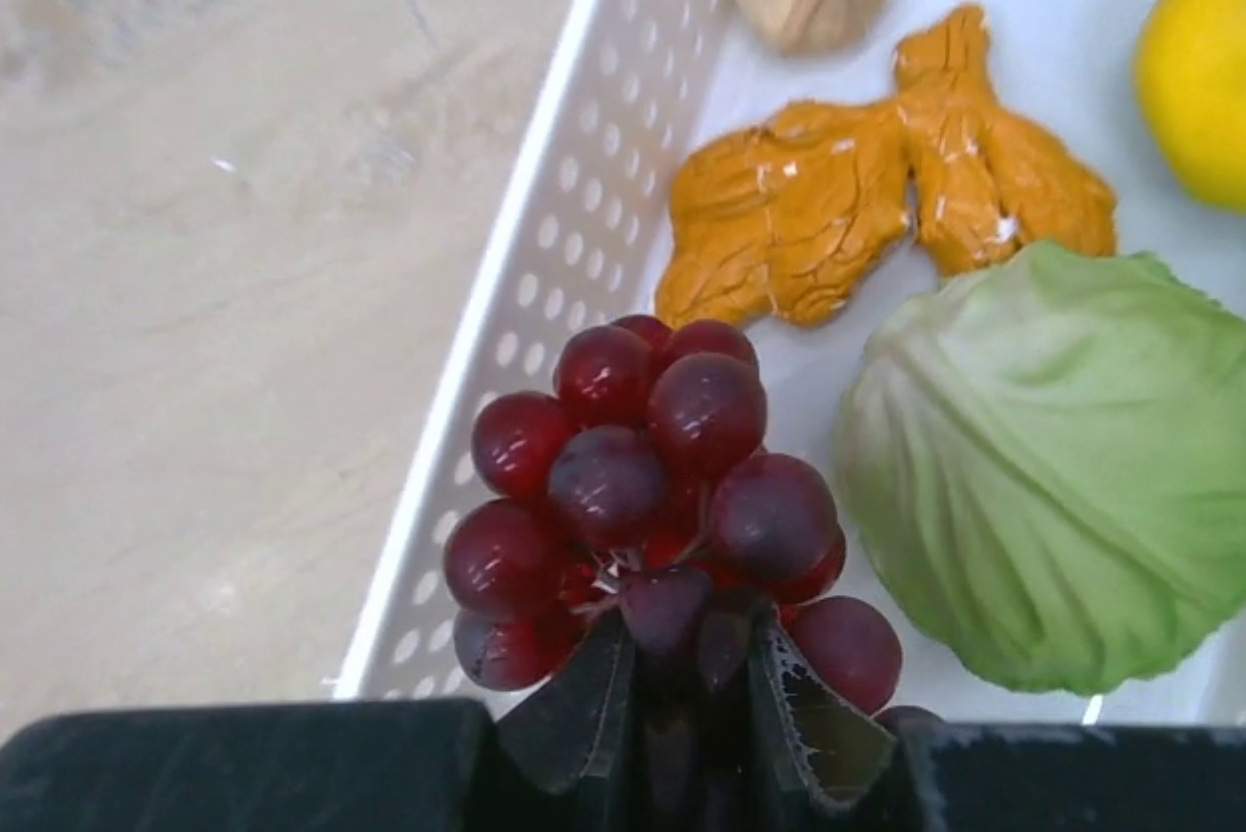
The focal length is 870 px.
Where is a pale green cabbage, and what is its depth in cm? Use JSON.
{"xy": [1068, 430], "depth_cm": 17.1}
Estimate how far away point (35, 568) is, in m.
0.307
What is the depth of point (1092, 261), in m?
0.177
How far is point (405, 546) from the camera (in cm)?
19.6
